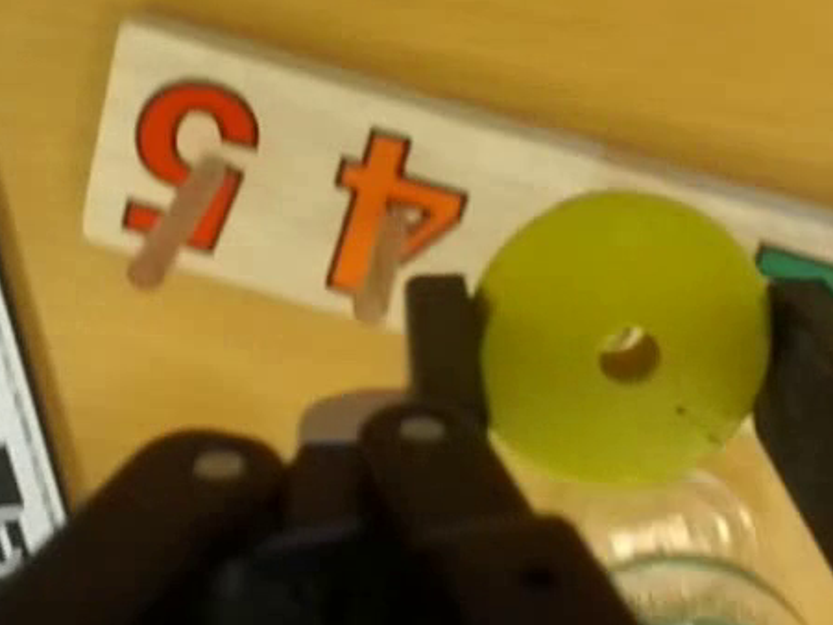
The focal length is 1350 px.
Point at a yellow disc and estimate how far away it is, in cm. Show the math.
Pixel: (567, 265)
Edge pixels: (622, 191), (622, 487)
Size in pixels = 487 - 191 = 296 px
Physical size ≈ 3.7 cm
Distance = focal length × physical size / size in pixels = 1350 × 3.7 / 296 = 16.9 cm
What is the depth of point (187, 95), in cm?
28.6
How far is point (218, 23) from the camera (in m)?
0.291
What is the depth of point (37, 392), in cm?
33.6
